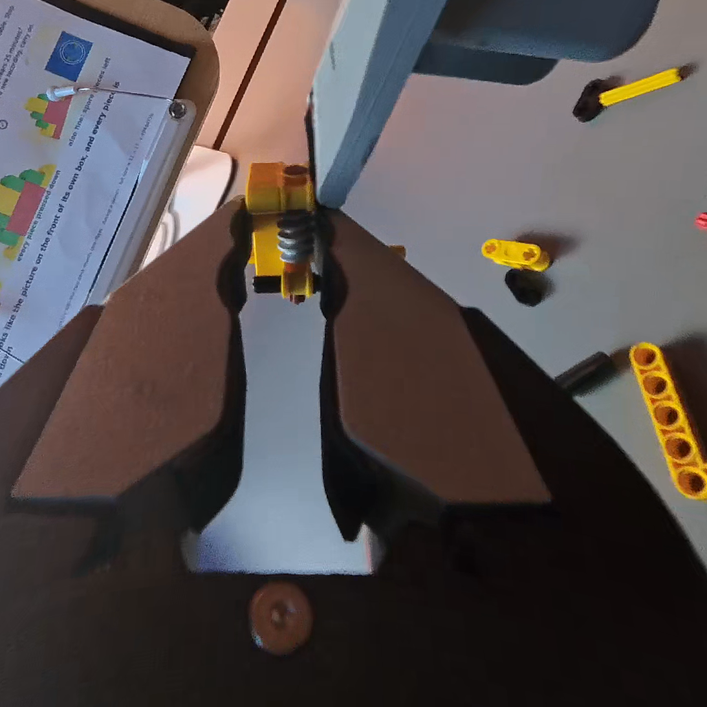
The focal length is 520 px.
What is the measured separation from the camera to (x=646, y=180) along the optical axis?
0.17m

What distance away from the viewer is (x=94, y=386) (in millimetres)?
76

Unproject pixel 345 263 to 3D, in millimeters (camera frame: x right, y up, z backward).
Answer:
(-3, 19, -105)

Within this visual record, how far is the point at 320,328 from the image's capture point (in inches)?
10.75

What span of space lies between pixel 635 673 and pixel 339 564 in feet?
0.59

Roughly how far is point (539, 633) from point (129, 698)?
0.04m

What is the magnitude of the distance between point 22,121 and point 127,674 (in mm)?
382

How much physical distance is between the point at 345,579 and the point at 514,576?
1.9 cm

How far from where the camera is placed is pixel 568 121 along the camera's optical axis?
0.648 feet

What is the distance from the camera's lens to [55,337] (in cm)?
8.3

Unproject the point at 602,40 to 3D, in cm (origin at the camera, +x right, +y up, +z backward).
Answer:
(4.9, 6.4, -10.1)

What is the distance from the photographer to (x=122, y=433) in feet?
0.23

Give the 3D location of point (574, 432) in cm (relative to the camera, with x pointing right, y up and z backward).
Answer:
(2.9, -0.9, -8.0)

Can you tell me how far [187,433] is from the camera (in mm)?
72

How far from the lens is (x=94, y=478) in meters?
0.07

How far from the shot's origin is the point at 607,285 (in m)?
0.18
